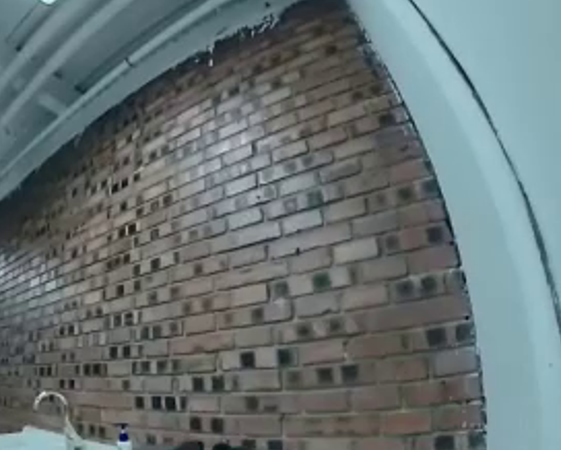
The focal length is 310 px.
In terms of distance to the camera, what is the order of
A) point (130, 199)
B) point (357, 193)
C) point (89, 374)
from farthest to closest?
point (130, 199), point (89, 374), point (357, 193)

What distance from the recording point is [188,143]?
1.203 metres

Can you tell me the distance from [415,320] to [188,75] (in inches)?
53.44

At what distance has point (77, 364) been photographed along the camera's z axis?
1.031 meters

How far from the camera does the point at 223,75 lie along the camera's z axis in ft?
4.202

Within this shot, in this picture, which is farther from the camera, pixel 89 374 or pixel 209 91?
pixel 209 91

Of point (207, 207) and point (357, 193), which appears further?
point (207, 207)

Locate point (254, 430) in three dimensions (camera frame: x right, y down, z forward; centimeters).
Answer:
(-5.4, 54.2, 71.1)

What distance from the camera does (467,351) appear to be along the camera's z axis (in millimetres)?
630

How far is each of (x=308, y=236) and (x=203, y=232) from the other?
36.1 centimetres

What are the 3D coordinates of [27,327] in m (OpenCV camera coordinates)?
(-1.342, 0.494, 1.264)

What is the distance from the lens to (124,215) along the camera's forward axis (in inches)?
47.62

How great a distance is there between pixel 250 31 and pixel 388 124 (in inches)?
32.39

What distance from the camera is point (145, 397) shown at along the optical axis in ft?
2.835

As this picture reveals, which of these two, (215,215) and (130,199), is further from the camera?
(130,199)

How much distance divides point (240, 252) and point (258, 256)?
65 mm

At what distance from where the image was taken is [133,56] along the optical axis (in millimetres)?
1389

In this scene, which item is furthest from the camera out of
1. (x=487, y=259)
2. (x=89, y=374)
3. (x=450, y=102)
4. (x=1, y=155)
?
(x=1, y=155)

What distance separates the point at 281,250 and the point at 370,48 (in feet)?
2.513

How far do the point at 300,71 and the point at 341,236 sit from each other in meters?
0.653

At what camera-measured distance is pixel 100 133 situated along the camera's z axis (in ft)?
5.084

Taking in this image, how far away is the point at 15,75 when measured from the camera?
53.50 inches

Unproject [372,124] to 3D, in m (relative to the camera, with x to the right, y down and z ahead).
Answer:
(0.272, -0.298, 0.935)
